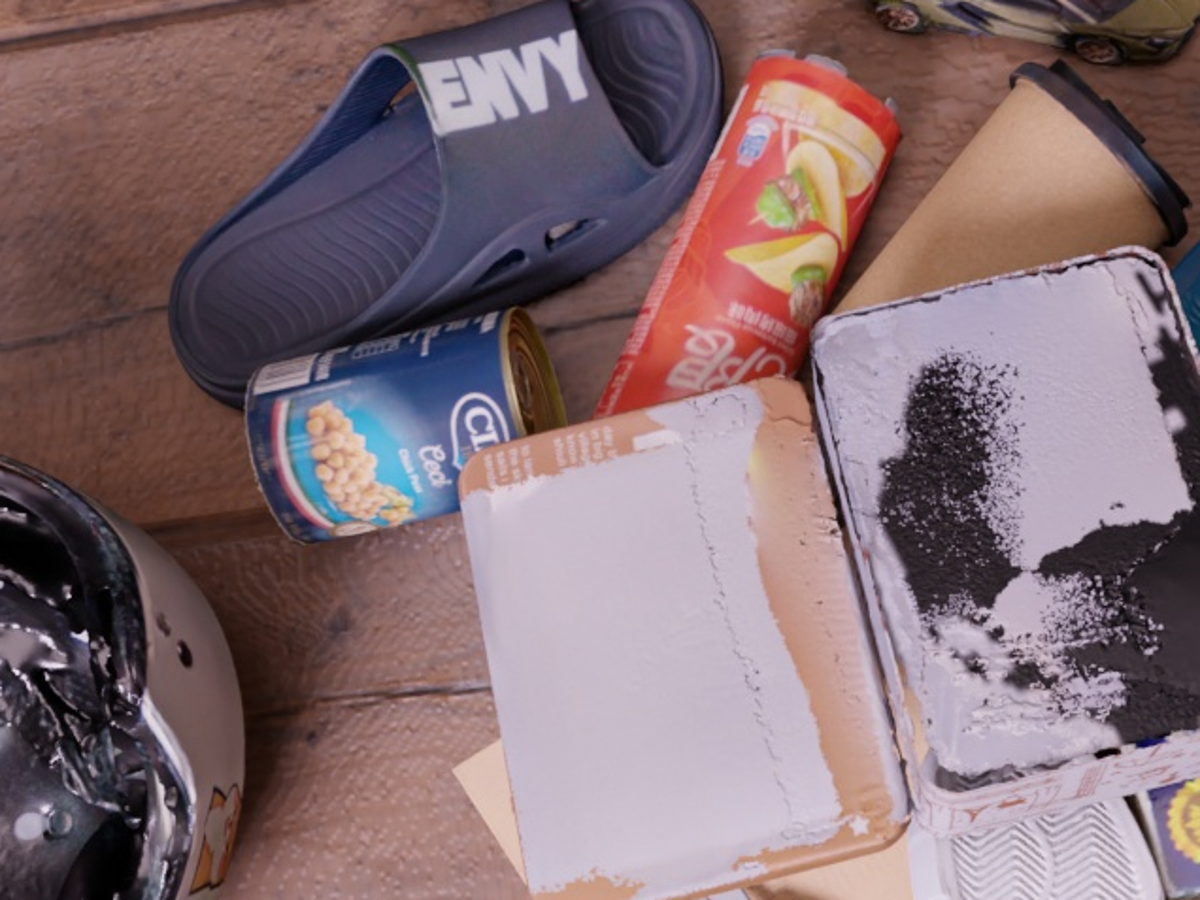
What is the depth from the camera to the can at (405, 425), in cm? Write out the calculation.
Edge pixels: (251, 461), (561, 390)
Physical size parallel to the image plane: about 12.8 cm
Size in pixels = sqrt((561 - 251)^2 + (461 - 390)^2) = 318 px
Focal length: about 1730 px
Distance = focal length * physical size / size in pixels = 1730 * 12.8 / 318 = 69.6 cm
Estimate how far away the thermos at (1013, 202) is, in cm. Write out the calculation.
Edge pixels: (838, 303), (1186, 231)
Physical size parallel to the image plane: about 13.9 cm
Size in pixels = sqrt((1186 - 838)^2 + (303 - 231)^2) = 355 px
Distance = focal length * physical size / size in pixels = 1730 * 13.9 / 355 = 67.7 cm
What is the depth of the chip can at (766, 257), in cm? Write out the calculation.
Edge pixels: (820, 56), (660, 404)
Physical size parallel to the image plane: about 15.3 cm
Size in pixels = sqrt((820 - 660)^2 + (404 - 56)^2) = 383 px
Distance = focal length * physical size / size in pixels = 1730 * 15.3 / 383 = 69.1 cm
